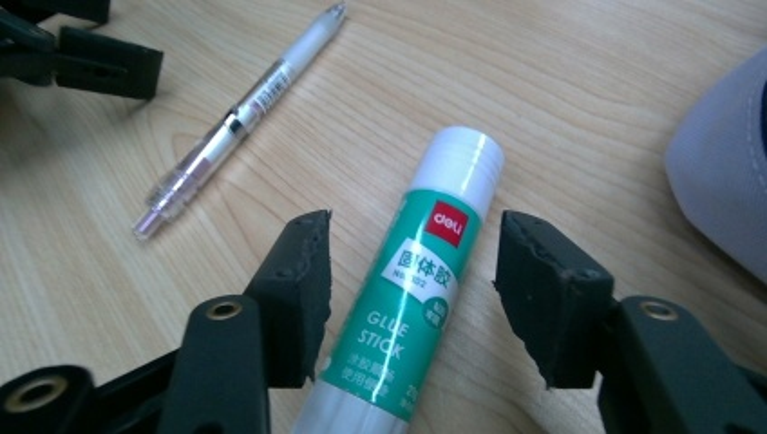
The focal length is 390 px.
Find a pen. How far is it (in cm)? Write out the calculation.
Pixel: (174, 192)
Endpoints: (230, 110), (251, 129)
Size in pixels = √((251 - 230)² + (129 - 110)²) = 28 px
Actual size ≈ 1.1 cm
Distance from the camera = focal length × actual size / size in pixels = 390 × 1.1 / 28 = 15.3 cm
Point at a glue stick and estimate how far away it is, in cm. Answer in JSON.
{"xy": [362, 396], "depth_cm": 8.5}
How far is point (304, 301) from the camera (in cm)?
7.2
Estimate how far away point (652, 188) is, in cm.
12.8
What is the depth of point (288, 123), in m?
0.169
